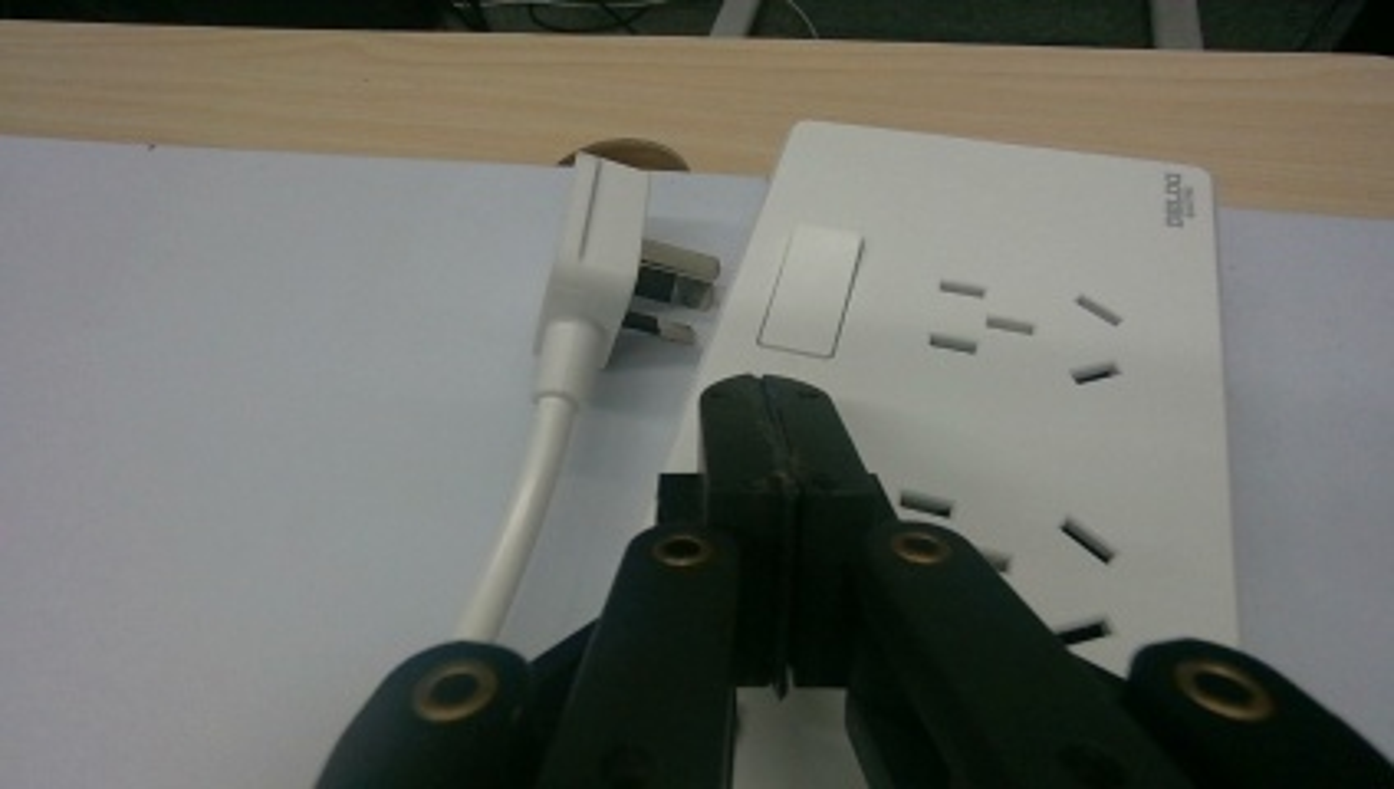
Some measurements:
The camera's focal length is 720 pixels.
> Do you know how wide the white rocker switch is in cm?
1.4cm
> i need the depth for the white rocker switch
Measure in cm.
13.4cm
